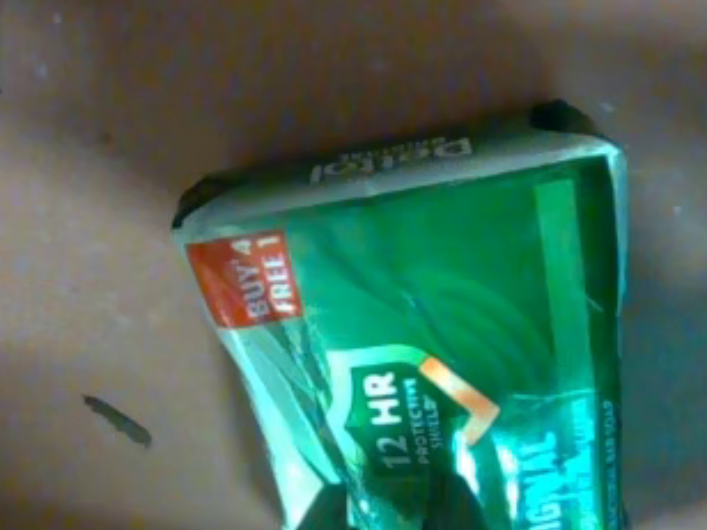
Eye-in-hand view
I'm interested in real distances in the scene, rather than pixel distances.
**Question:** What's the distance between point 469,106 and point 389,347?
**Answer:** 3.7 centimetres

**Question:** In three-dimensional space, how far apart are point 418,414 and point 659,166?
**Answer:** 5.1 centimetres

**Question:** Camera-to-point 389,347 range?
**Answer:** 9.9 centimetres

**Question:** How far back from the lens is point 535,173?
**Answer:** 8.9 centimetres

